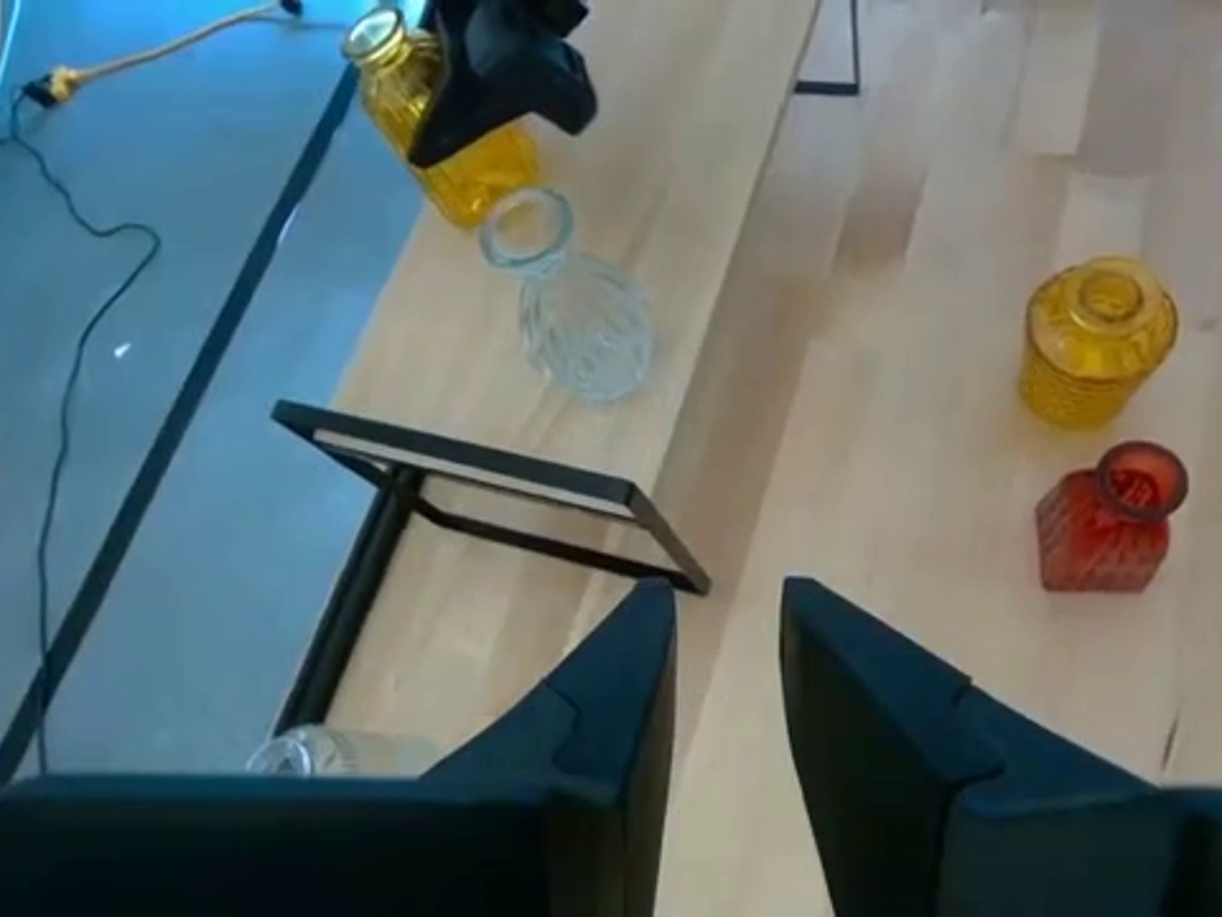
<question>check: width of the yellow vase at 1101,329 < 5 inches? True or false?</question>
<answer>true</answer>
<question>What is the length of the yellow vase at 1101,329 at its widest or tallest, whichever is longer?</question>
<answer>4.0 inches.</answer>
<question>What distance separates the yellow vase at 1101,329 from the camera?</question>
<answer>16.2 inches or so.</answer>
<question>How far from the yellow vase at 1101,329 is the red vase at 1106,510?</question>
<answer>Close to 3.8 inches.</answer>
